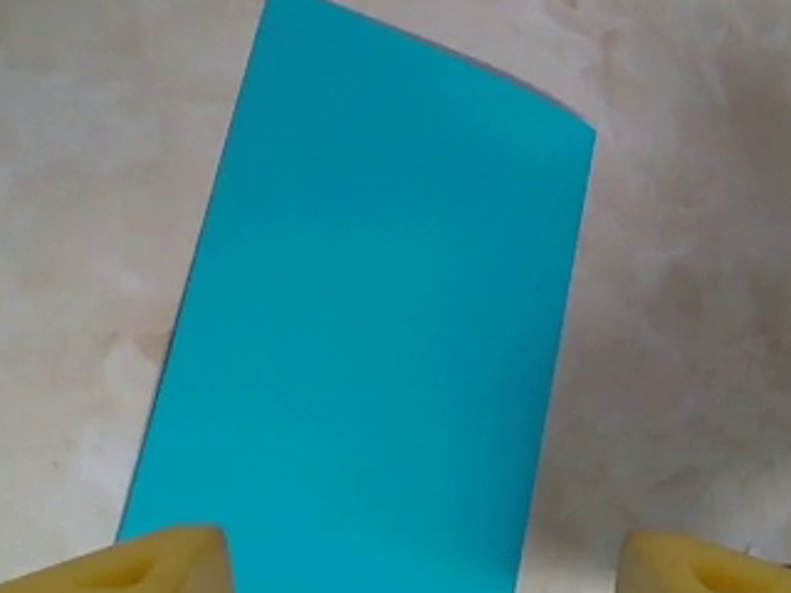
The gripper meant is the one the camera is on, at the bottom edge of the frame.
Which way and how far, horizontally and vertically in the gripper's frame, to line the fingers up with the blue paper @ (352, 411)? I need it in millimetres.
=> Left by 16 millimetres; down by 62 millimetres
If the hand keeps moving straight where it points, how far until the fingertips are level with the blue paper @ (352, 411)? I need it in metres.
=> Approx. 0.109 metres
